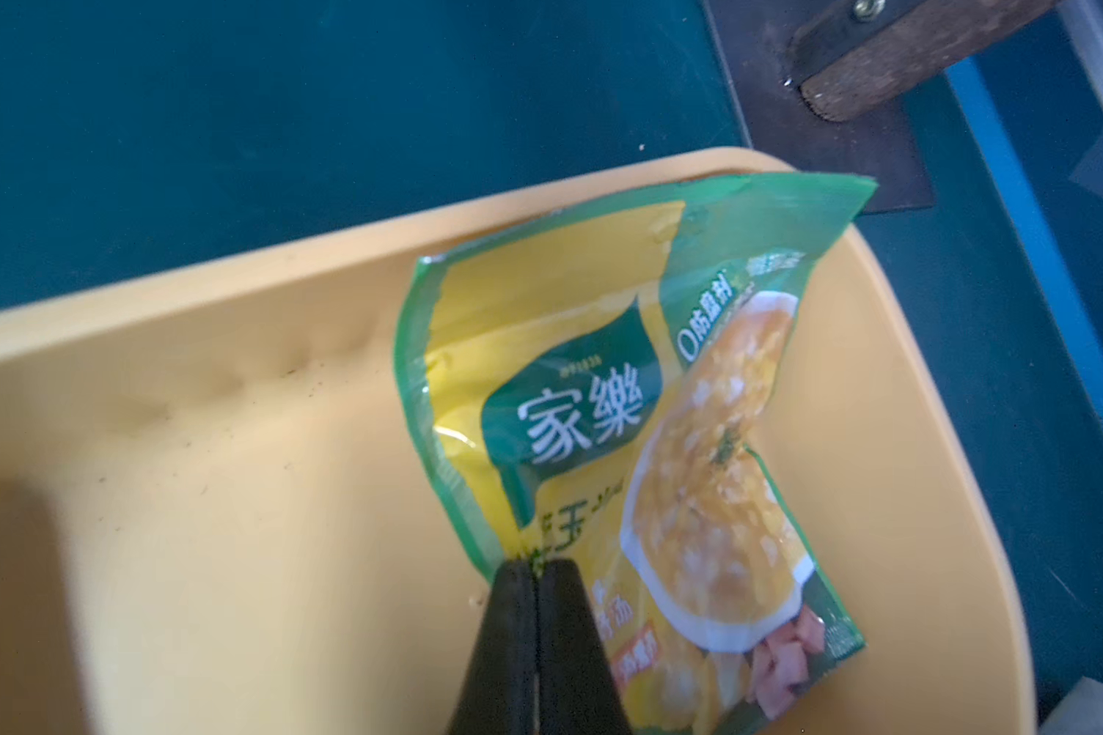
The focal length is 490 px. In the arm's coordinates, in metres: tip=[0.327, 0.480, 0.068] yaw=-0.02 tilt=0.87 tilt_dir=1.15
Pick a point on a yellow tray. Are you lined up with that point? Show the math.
Yellow tray: pixel (143, 571)
Spot straight below the gripper: (518, 604)
Gap right in the image ≈ -0.071 m
Gap up in the image ≈ 0.004 m
Image right, in the arm's axes = (cos(yaw), sin(yaw)) = (cos(-0.02), sin(-0.02)) = (1.000, -0.020)
Image up, in the arm's axes = (-sin(yaw), cos(yaw)) = (0.020, 1.000)
Move = gap right * image right + gap up * image up = -0.071 * (1.000, -0.020) + 0.004 * (0.020, 1.000) = (-0.071, 0.005) m
Target = tip + move = (0.327, 0.480) + (-0.071, 0.005) = (0.256, 0.485) m
Length of the move = sqrt((-0.071)^2 + 0.005^2) = 0.071 m
Lined up (within 0.02 m)? 0.071 >= 0.02, so no
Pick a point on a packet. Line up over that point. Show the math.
Packet: pixel (598, 330)
Spot straight below the gripper: (518, 604)
Gap right in the image ≈ 0.010 m
Gap up in the image ≈ 0.049 m
Image right, in the arm's axes = (cos(yaw), sin(yaw)) = (cos(-0.02), sin(-0.02)) = (1.000, -0.020)
Image up, in the arm's axes = (-sin(yaw), cos(yaw)) = (0.020, 1.000)
Move = gap right * image right + gap up * image up = 0.010 * (1.000, -0.020) + 0.049 * (0.020, 1.000) = (0.011, 0.049) m
Target = tip + move = (0.327, 0.480) + (0.011, 0.049) = (0.338, 0.529) m
Length of the move = sqrt(0.011^2 + 0.049^2) = 0.050 m
Lined up before the move (within 0.02 m)? 0.050 >= 0.02, so no
